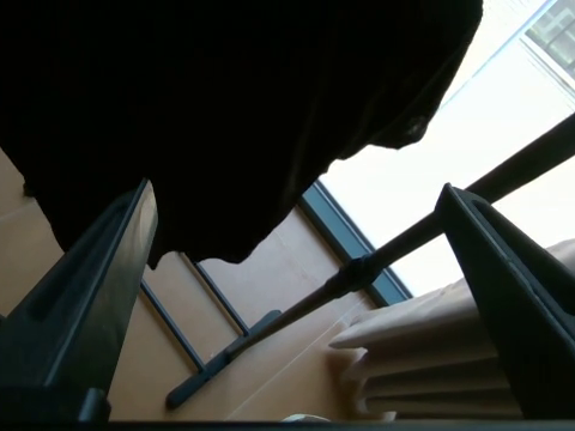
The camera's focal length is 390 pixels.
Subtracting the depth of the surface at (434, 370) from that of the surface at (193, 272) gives 21 cm.
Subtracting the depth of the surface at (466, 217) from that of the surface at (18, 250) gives 93 cm.
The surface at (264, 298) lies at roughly 123 cm from the camera.
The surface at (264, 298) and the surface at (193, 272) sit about 24 cm from each other.
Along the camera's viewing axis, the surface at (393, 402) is 113 cm out.
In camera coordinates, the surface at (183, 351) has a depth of 108 cm.
